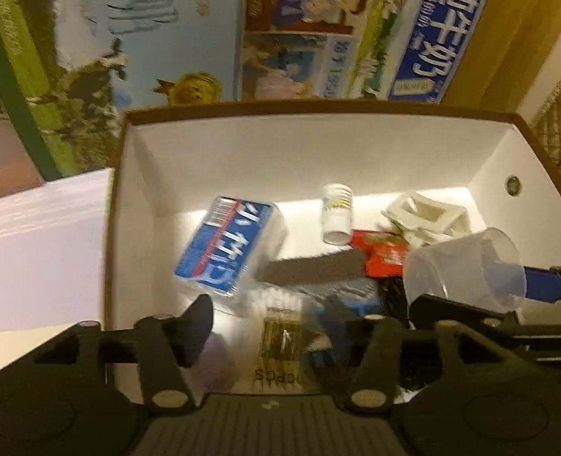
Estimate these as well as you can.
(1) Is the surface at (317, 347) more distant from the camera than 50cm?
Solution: no
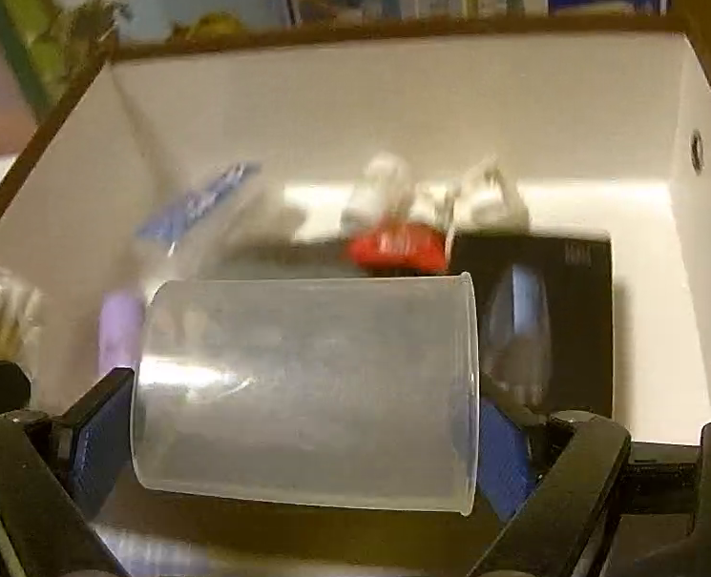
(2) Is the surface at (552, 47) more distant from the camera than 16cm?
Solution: yes
